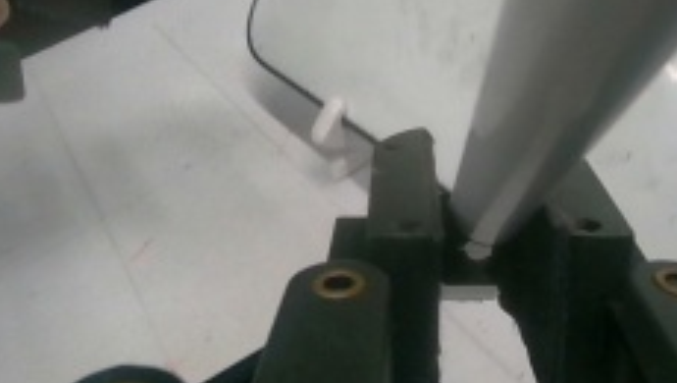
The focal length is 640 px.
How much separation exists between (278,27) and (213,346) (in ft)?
0.562

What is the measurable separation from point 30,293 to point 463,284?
27.8 cm

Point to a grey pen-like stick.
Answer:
(616, 16)

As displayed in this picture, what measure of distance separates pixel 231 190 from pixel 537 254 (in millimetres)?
261

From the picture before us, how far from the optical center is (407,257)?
78mm

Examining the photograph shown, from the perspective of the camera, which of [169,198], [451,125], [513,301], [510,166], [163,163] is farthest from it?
[163,163]

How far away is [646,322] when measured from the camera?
6.5 centimetres

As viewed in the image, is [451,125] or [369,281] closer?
[369,281]

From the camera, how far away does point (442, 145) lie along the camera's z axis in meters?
0.244

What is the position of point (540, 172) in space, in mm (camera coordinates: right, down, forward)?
(21, -2, 64)

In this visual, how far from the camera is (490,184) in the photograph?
0.238ft

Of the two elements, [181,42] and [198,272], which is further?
[181,42]

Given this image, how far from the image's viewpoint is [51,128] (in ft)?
1.422

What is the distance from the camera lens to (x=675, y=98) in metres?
0.176

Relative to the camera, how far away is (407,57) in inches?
10.47

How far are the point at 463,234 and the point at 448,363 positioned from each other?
0.143 m

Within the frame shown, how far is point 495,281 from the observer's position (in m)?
0.096

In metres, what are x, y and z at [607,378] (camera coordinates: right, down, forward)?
(0.033, 0.023, 0.076)
